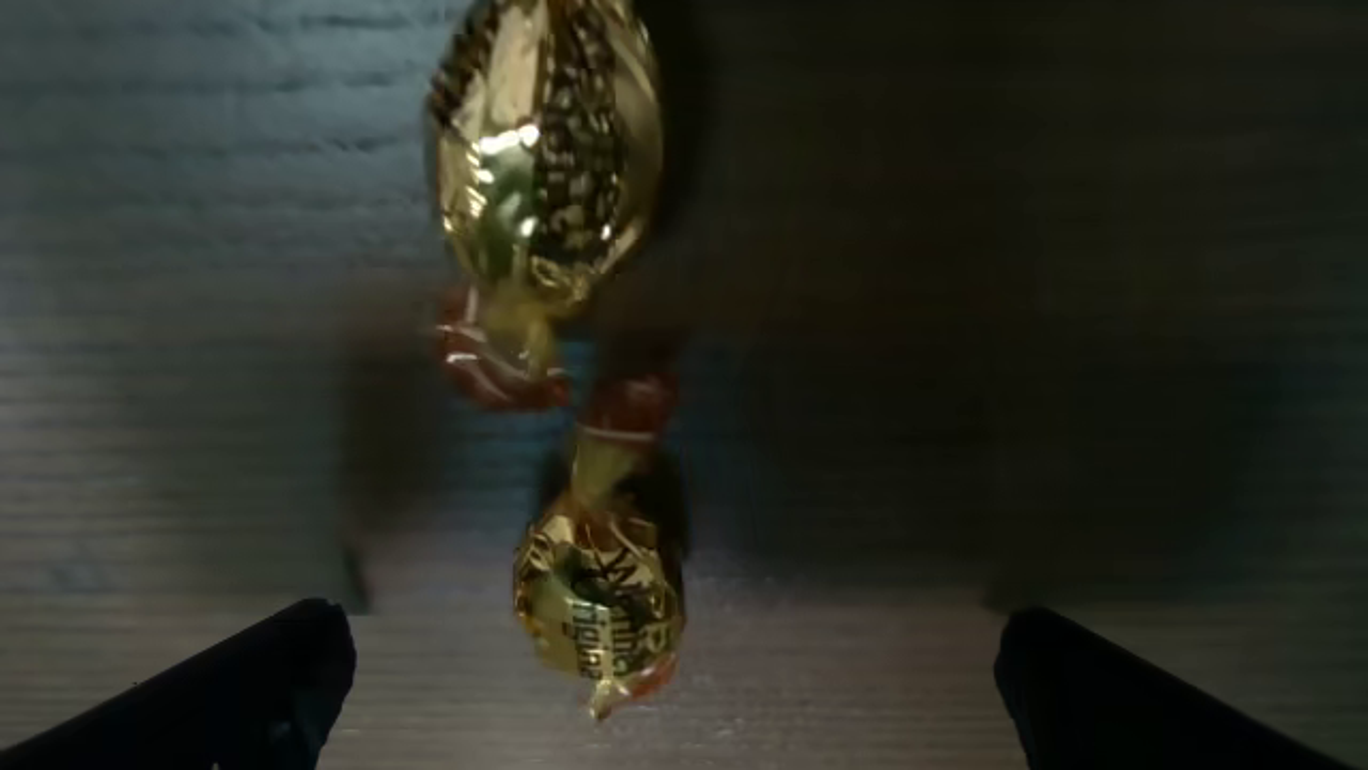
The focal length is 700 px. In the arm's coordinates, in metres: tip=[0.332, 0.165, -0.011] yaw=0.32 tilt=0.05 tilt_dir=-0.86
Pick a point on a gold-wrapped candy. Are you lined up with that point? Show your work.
Gold-wrapped candy: pixel (595, 578)
Spot straight below the gripper: (682, 606)
Error right in the picture ~ -0.011 m
Error up in the picture ~ 0.015 m
Picture right, in the arm's axes = (cos(yaw), sin(yaw)) = (cos(0.32), sin(0.32)) = (0.949, 0.315)
Picture up, in the arm's axes = (-sin(yaw), cos(yaw)) = (-0.315, 0.949)
Move = error right * picture right + error up * picture up = -0.011 * (0.949, 0.315) + 0.015 * (-0.315, 0.949) = (-0.015, 0.011) m
New position = tip + move = (0.332, 0.165) + (-0.015, 0.011) = (0.317, 0.176) m
Distance to move = sqrt((-0.015)**2 + 0.011**2) = 0.019 m
Lined up (within 0.02 m)? 0.019 < 0.02, so yes
